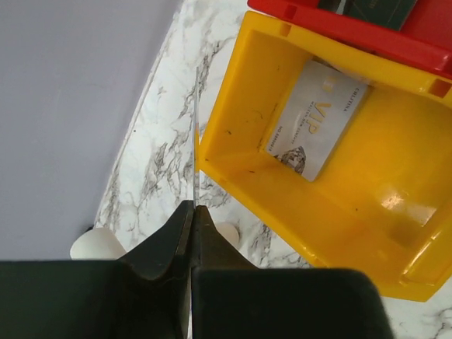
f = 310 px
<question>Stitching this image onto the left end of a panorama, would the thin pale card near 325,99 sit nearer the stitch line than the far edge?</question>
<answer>Yes</answer>
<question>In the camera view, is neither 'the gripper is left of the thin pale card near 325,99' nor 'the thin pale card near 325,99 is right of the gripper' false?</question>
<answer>Yes</answer>
